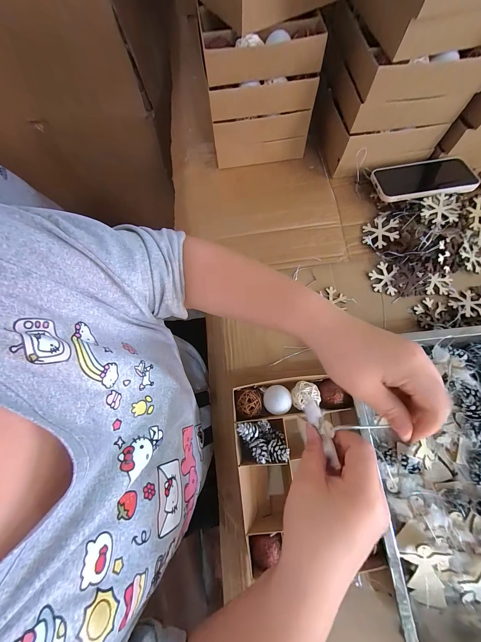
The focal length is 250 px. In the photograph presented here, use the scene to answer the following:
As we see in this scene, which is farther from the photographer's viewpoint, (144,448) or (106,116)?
(106,116)

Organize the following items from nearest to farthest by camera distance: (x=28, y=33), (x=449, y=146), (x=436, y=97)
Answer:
(x=436, y=97)
(x=449, y=146)
(x=28, y=33)

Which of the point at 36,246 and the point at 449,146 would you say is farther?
the point at 449,146

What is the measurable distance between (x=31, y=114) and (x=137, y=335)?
0.965 meters

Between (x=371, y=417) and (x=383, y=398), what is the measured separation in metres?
0.177

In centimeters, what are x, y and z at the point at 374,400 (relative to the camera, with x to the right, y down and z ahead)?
(10.9, 6.5, 20.0)

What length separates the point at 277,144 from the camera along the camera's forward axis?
0.435m

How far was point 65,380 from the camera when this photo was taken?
0.593ft

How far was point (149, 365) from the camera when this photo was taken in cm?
24.2

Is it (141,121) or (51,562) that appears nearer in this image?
(51,562)

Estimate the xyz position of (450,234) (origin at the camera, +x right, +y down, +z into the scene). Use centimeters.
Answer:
(34.5, -14.2, 40.2)

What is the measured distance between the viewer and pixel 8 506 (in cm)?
13.9

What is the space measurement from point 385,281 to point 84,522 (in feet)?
1.504

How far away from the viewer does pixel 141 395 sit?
9.30 inches

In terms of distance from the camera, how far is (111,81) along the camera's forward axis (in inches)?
23.07

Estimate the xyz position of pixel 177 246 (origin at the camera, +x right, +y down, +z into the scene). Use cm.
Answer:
(-6.9, -8.2, 26.9)

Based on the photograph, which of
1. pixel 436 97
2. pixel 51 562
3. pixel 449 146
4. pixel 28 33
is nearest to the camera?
pixel 51 562

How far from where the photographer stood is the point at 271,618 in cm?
18.1

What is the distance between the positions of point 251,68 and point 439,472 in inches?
23.65

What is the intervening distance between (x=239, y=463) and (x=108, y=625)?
16.6cm

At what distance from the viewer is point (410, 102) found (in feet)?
1.100

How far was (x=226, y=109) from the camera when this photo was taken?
1.238 ft

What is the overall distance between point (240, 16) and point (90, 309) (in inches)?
18.22
